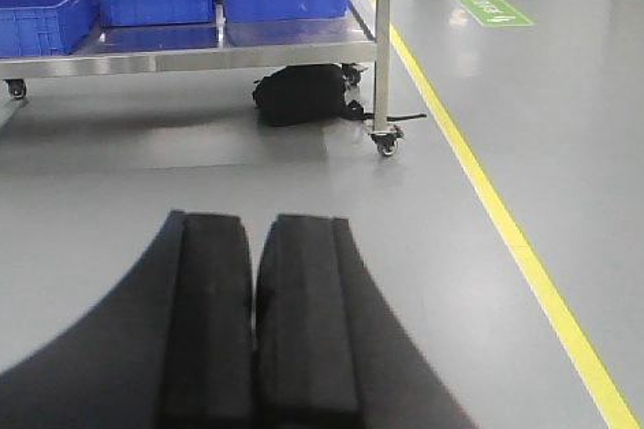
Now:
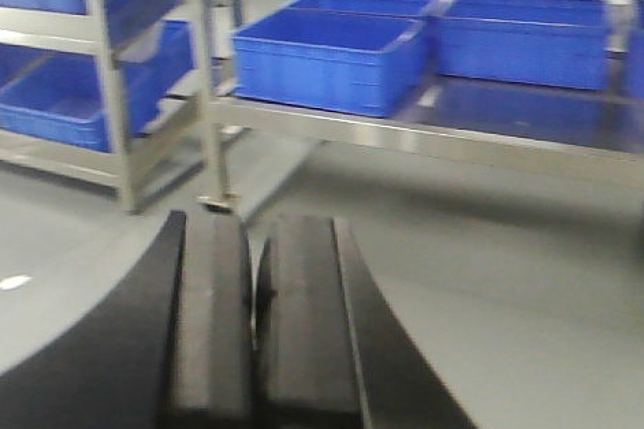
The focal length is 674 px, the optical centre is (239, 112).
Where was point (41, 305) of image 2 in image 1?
[60, 263]
